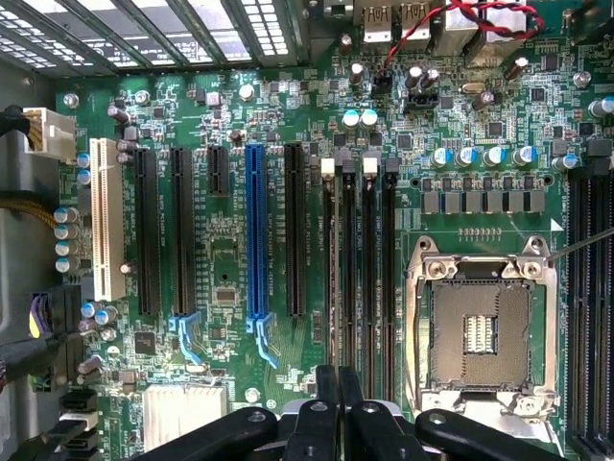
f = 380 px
How far is the CPU socket at pixel 480,330 from where the picture was taken? Use meters. 0.197 m
How far is the surface at 494,305 from where the picture was taken? Use meters. 0.195 m
How far is the surface at 503,51 from where the picture was taken? Use meters. 0.175 m
How far is the surface at 251,51 from where the picture was taken? Use meters. 0.185 m
How far is the surface at 479,346 from where the picture was taken? Use meters. 0.197 m
How far is the surface at 521,172 from where the picture was taken? Use meters. 0.193 m
Range to the surface at 169,113? Use meters. 0.208 m
